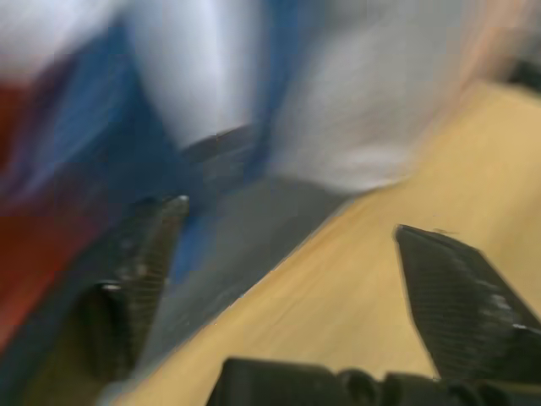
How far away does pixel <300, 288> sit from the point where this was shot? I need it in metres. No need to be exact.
0.25 metres

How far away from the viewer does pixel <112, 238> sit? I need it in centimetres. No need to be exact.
7 centimetres

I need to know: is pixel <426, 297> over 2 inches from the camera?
Yes

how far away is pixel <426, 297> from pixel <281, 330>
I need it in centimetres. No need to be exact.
16 centimetres

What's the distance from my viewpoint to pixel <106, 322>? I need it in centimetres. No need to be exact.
6 centimetres

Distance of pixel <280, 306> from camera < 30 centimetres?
Yes

